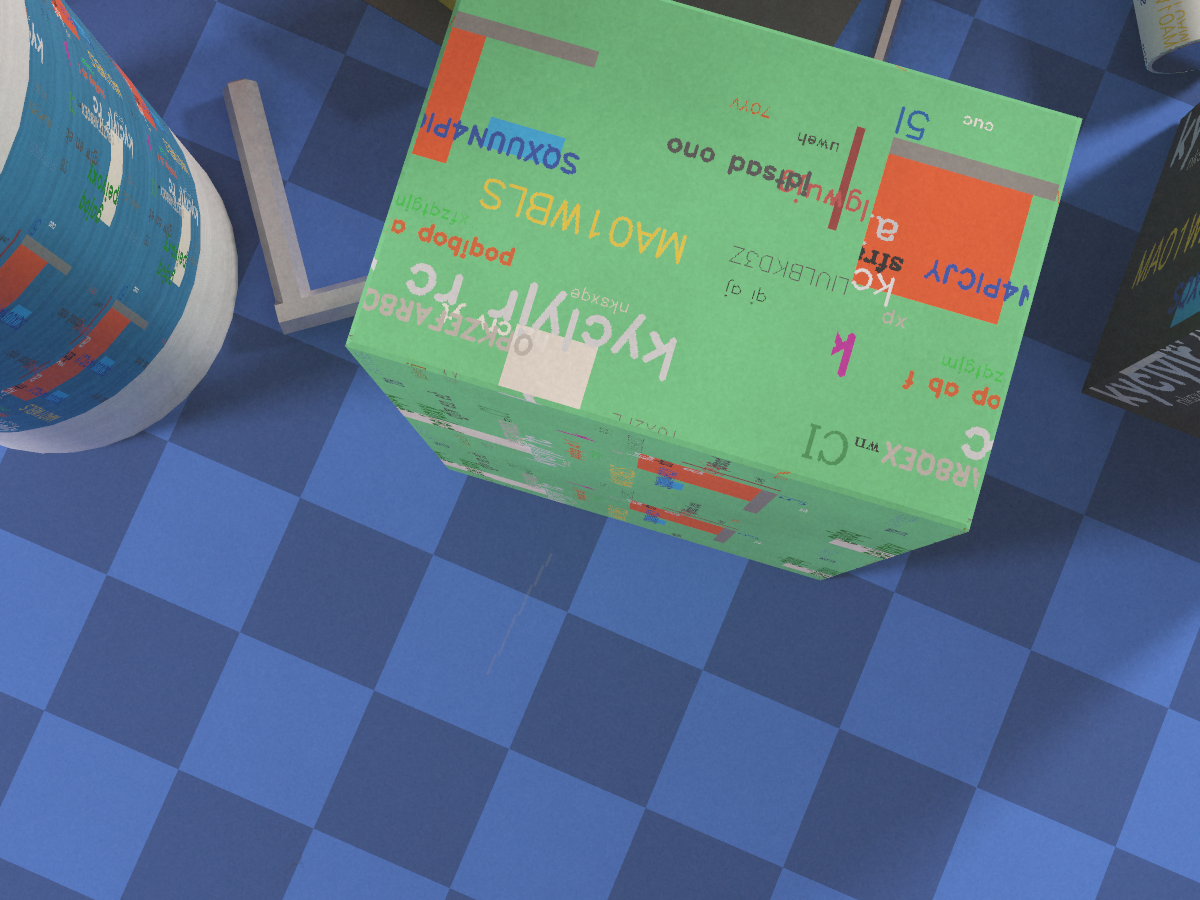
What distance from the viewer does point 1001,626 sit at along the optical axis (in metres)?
0.413

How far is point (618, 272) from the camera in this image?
24.9 cm

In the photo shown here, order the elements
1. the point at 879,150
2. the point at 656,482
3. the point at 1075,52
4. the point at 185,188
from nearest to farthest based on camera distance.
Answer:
the point at 879,150, the point at 656,482, the point at 185,188, the point at 1075,52

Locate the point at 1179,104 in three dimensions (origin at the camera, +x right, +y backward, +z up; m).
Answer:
(0.145, -0.428, 0.086)

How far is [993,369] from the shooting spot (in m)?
0.248

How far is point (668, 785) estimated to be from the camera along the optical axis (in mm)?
408

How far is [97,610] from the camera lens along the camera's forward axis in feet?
1.356

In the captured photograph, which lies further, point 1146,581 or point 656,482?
point 1146,581

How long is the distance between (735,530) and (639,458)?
3.08 inches

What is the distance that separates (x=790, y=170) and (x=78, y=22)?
0.144 m

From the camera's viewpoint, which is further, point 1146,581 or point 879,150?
point 1146,581

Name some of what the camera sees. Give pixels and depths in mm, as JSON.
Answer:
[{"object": "hex key", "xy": [279, 221], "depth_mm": 417}]

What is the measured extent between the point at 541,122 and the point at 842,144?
4.4 cm

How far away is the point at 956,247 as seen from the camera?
250 millimetres

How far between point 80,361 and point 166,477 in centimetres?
7.5

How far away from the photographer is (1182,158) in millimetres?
408

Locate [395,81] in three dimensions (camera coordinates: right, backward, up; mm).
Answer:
(-51, -429, 92)

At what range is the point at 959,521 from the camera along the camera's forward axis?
245mm
